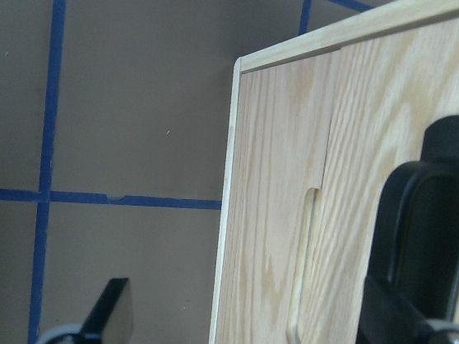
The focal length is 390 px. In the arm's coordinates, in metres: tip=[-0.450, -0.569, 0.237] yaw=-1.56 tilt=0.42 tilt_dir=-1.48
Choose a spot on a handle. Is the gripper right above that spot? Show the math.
Handle: at (442, 188)
Going straight down, the gripper lands at: (136, 198)
Offset right in the picture ≈ 0.077 m
Offset up in the picture ≈ 0.039 m
Picture right, in the arm's axes = (cos(yaw), sin(yaw)) = (cos(-1.56), sin(-1.56)) = (0.011, -1.000)
Picture up, in the arm's axes = (-sin(yaw), cos(yaw)) = (1.000, 0.011)
Move = offset right × picture right + offset up × picture up = 0.077 × (0.011, -1.000) + 0.039 × (1.000, 0.011) = (0.040, -0.077) m
Target = tip + move = (-0.450, -0.569) + (0.040, -0.077) = (-0.410, -0.646) m
Length of the move = √(0.040² + (-0.077)²) = 0.087 m
Lined up (within 0.02 m)? 0.087 ≥ 0.02, so no
